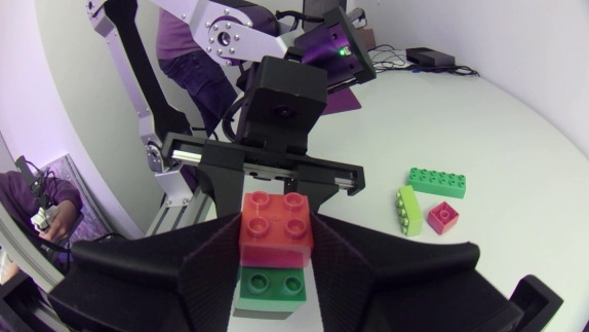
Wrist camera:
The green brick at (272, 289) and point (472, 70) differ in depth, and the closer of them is the green brick at (272, 289).
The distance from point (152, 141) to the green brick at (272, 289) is 30.7 centimeters.
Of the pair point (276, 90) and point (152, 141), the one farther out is point (152, 141).
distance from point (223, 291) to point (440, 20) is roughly 119.9 centimeters
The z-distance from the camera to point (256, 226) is 10.0 centimeters.
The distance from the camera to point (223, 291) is 7.2 centimeters.
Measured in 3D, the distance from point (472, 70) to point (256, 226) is 95.9 centimeters.
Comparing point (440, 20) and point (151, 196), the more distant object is point (151, 196).
